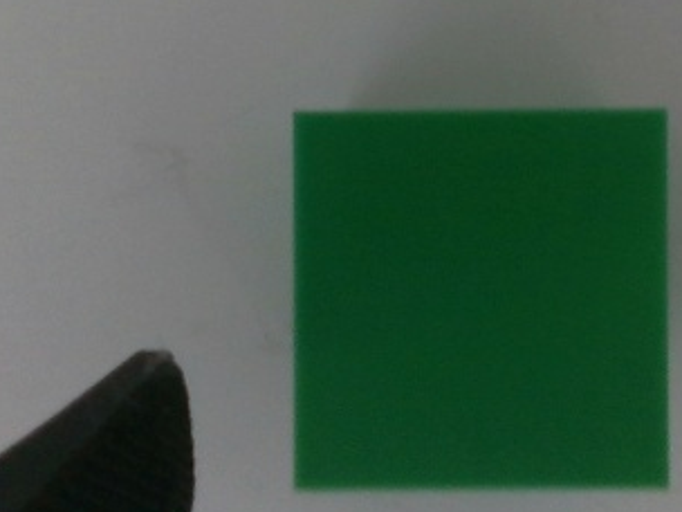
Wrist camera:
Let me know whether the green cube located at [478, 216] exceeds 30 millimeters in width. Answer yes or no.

yes

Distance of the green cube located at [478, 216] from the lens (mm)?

138 millimeters

